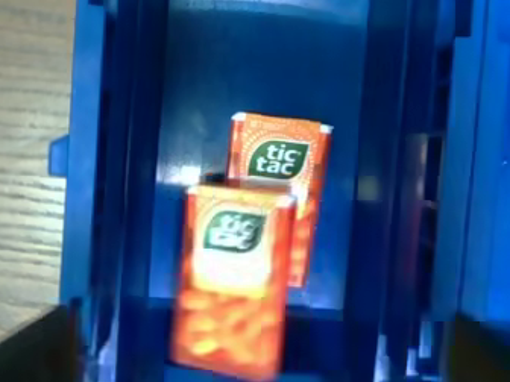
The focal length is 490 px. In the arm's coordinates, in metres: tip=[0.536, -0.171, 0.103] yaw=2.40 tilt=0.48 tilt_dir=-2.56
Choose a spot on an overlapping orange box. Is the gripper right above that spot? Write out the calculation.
Overlapping orange box: at (228, 282)
Where the gripper would land: (240, 273)
Offset right in the picture ≈ -0.004 m
Offset up in the picture ≈ -0.003 m
Picture right, in the arm's axes = (cos(yaw), sin(yaw)) = (cos(2.40), sin(2.40)) = (-0.737, 0.675)
Picture up, in the arm's axes = (-sin(yaw), cos(yaw)) = (-0.675, -0.737)
Move = offset right · picture right + offset up · picture up = -0.004 · (-0.737, 0.675) + (-0.003) · (-0.675, -0.737) = (0.005, 0.000) m
New position = tip + move = (0.536, -0.171) + (0.005, 0.000) = (0.541, -0.171) m
Length of the move = √(0.005² + 0.000²) = 0.005 m
Lined up (within 0.02 m)? 0.005 < 0.02, so yes
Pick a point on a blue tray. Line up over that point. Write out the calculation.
Blue tray: at (96, 112)
Where the gripper would land: (240, 273)
Offset right in the picture ≈ -0.035 m
Offset up in the picture ≈ 0.045 m
Picture right, in the arm's axes = (cos(yaw), sin(yaw)) = (cos(2.40), sin(2.40)) = (-0.737, 0.675)
Picture up, in the arm's axes = (-sin(yaw), cos(yaw)) = (-0.675, -0.737)
Move = offset right · picture right + offset up · picture up = -0.035 · (-0.737, 0.675) + 0.045 · (-0.675, -0.737) = (-0.005, -0.057) m
New position = tip + move = (0.536, -0.171) + (-0.005, -0.057) = (0.531, -0.228) m
Length of the move = √((-0.005)² + (-0.057)²) = 0.057 m
Lined up before the move (within 0.02 m)? 0.057 ≥ 0.02, so no
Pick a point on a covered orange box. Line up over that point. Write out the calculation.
Covered orange box: at (284, 158)
Where the gripper would land: (240, 273)
Offset right in the picture ≈ 0.015 m
Offset up in the picture ≈ 0.035 m
Picture right, in the arm's axes = (cos(yaw), sin(yaw)) = (cos(2.40), sin(2.40)) = (-0.737, 0.675)
Picture up, in the arm's axes = (-sin(yaw), cos(yaw)) = (-0.675, -0.737)
Move = offset right · picture right + offset up · picture up = 0.015 · (-0.737, 0.675) + 0.035 · (-0.675, -0.737) = (-0.035, -0.016) m
New position = tip + move = (0.536, -0.171) + (-0.035, -0.016) = (0.501, -0.187) m
Length of the move = √((-0.035)² + (-0.016)²) = 0.038 m
Lined up before the move (within 0.02 m)? 0.038 ≥ 0.02, so no
